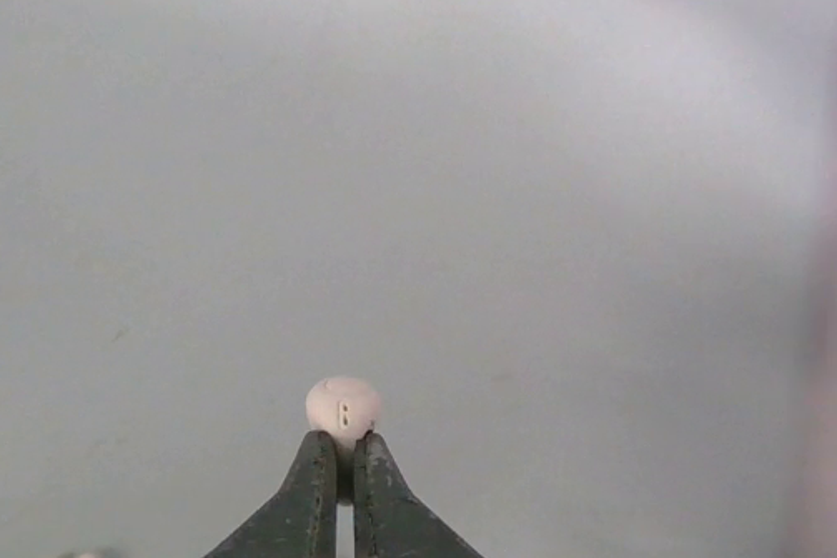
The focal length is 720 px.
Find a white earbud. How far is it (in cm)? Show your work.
Pixel: (341, 398)
Edge pixels: (323, 430), (365, 382)
Size in the image = √((365 - 323)² + (430 - 382)²) = 64 px
Actual size ≈ 1.3 cm
Depth = focal length × actual size / size in the image = 720 × 1.3 / 64 = 14.6 cm
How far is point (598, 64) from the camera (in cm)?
44.9
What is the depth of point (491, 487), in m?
0.41
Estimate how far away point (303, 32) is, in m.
0.38
